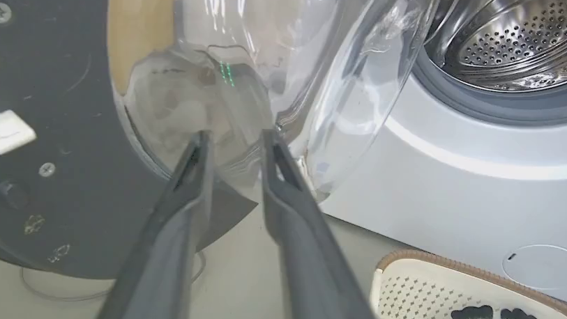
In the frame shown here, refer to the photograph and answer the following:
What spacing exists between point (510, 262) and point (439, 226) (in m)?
0.136

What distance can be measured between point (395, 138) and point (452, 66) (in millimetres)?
405

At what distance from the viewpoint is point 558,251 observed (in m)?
0.609

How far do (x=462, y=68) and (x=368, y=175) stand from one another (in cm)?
42.1

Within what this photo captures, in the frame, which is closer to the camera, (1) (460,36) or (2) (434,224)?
(2) (434,224)

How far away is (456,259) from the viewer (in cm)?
68.9

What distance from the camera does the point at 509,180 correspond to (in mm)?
559

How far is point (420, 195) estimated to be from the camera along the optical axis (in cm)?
62.8

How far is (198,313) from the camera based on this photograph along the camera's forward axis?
0.572 m

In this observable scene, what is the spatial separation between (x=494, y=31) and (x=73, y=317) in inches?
38.79

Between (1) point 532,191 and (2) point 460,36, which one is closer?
(1) point 532,191

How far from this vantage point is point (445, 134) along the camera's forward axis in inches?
22.23

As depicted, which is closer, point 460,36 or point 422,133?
point 422,133

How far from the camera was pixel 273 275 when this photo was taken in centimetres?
64.6

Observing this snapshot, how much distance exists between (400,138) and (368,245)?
0.822ft

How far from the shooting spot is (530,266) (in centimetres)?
64.7

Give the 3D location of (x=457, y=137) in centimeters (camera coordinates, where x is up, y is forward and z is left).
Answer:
(3.5, 56.1, -26.9)

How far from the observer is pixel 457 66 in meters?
0.843

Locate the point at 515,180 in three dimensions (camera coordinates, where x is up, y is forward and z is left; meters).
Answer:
(-0.031, 0.557, -0.349)

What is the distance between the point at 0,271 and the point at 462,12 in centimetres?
106.6

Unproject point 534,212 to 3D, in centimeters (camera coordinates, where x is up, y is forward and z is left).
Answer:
(-8.1, 58.0, -39.0)

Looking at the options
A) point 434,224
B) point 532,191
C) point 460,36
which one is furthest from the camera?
point 460,36

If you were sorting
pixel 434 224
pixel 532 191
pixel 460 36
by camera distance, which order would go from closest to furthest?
pixel 532 191
pixel 434 224
pixel 460 36
